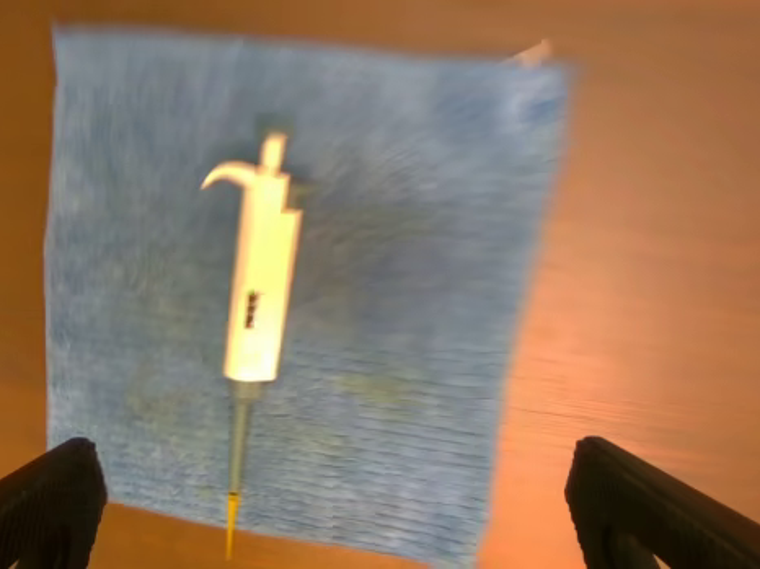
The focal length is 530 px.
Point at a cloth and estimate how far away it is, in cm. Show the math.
Position in the image: (431, 308)
Opposite edges: (289, 537), (312, 45)
Size in pixels = sqrt((312 - 289)^2 + (537 - 45)^2) = 493 px
True size ≈ 30.6 cm
Depth = focal length * true size / size in pixels = 530 * 30.6 / 493 = 32.9 cm
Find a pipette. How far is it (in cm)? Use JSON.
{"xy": [260, 292], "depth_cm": 30.0}
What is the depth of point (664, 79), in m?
0.282
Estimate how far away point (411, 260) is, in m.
0.310
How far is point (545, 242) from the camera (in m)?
0.302
